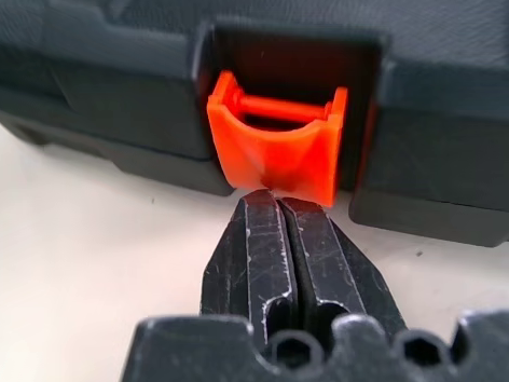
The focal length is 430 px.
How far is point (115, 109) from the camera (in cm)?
9.7
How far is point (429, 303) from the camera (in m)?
0.10
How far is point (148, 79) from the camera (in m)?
0.08
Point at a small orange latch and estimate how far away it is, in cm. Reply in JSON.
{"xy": [278, 142], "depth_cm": 7.5}
